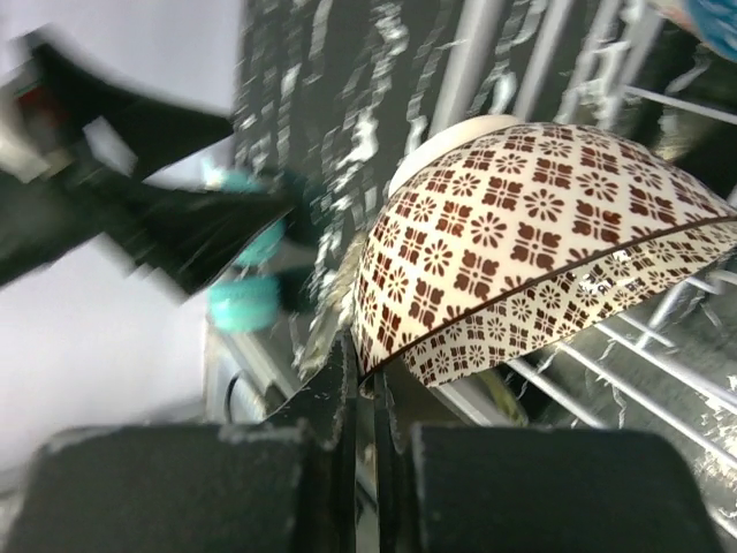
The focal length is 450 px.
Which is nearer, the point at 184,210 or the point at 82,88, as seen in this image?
the point at 184,210

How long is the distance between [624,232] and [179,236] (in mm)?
210

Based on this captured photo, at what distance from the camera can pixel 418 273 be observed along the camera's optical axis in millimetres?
102

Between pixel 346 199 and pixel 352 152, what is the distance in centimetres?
4.2

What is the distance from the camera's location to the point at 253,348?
0.615 metres

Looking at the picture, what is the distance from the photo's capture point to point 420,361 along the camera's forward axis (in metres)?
0.171

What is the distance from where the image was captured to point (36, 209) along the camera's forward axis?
0.220 metres

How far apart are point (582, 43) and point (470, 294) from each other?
7.99 inches

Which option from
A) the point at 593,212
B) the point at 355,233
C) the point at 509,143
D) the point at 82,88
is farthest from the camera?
the point at 355,233

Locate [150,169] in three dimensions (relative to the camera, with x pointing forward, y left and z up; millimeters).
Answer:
(311, 155, 77)

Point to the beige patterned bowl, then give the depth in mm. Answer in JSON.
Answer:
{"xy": [530, 230], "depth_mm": 90}

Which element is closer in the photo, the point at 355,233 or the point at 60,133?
the point at 60,133

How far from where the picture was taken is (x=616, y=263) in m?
0.153

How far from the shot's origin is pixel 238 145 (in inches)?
21.07

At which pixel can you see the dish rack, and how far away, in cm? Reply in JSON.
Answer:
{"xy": [645, 386], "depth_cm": 23.5}

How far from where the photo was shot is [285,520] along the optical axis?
32 millimetres

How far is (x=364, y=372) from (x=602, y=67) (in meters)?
0.206

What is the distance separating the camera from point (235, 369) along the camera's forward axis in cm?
68.6

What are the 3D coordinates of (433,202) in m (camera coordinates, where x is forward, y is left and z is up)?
(0.109, -0.015, 0.019)
